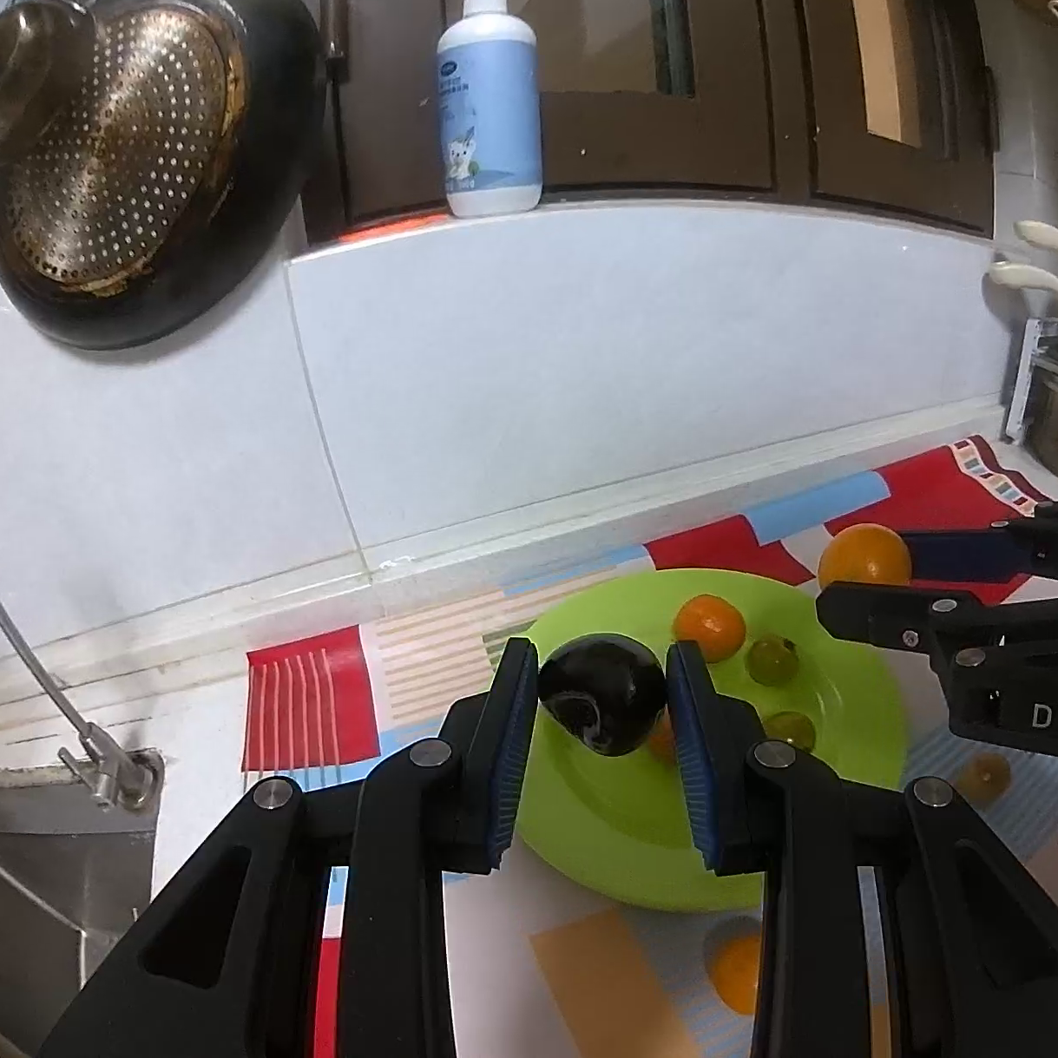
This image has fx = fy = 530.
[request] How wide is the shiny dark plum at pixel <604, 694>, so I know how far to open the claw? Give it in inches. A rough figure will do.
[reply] 1 inch.
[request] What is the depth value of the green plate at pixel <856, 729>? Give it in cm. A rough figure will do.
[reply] 23 centimeters.
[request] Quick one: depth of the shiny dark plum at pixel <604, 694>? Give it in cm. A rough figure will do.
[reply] 11 centimeters.
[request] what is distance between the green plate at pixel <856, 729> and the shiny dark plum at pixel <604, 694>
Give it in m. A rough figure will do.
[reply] 0.19 meters.
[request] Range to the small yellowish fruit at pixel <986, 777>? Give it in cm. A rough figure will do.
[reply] 18 centimeters.
